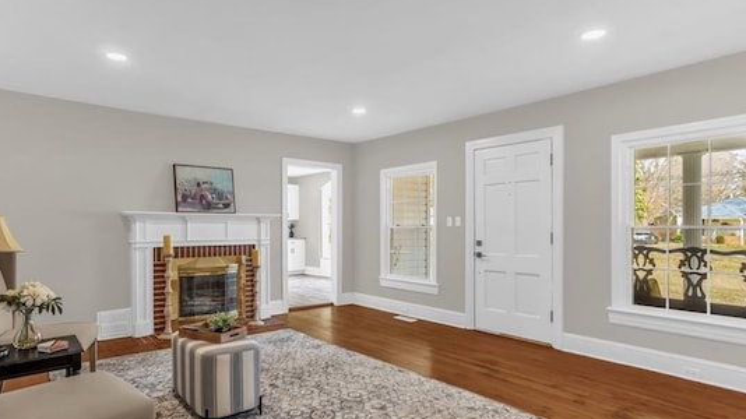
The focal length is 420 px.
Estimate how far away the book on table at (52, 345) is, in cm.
248.4
